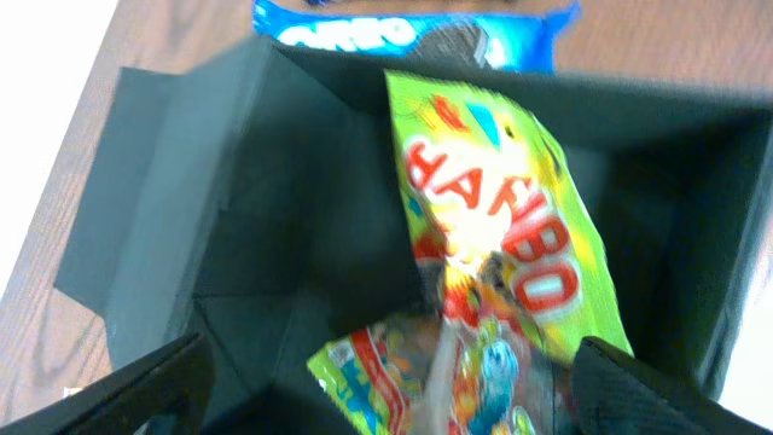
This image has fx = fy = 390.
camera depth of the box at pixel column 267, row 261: 20.3 centimetres
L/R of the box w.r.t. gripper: left
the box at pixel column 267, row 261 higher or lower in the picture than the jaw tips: higher
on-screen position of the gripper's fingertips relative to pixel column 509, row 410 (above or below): above
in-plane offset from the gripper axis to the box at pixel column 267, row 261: 6.2 centimetres left, 3.7 centimetres down
